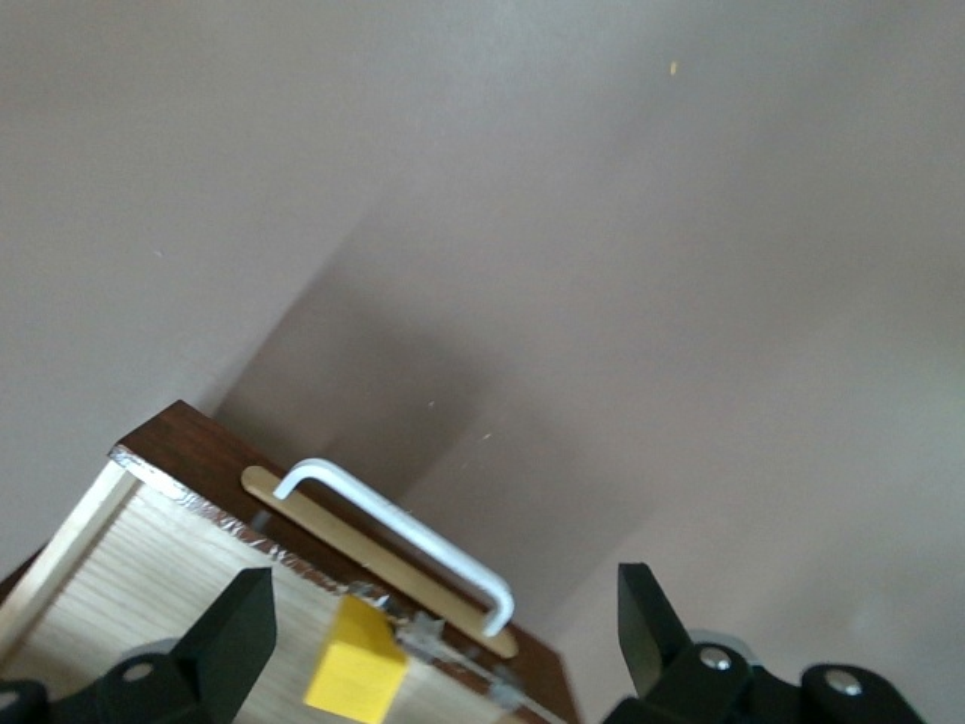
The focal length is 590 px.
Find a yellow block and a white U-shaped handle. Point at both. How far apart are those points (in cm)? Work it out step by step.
Yellow block: at (359, 670), depth ≈ 34.3 cm
White U-shaped handle: at (312, 468), depth ≈ 33.4 cm
Offset across the image ≈ 12.4 cm
Depth offset = 34.3 - 33.4 = 0.9 cm
Straight-line distance = √(offset across the image² + depth offset²) = √(12.4² + 0.9²) = 12.4 cm
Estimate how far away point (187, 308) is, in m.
0.447
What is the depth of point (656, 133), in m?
0.430
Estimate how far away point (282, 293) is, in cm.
44.8
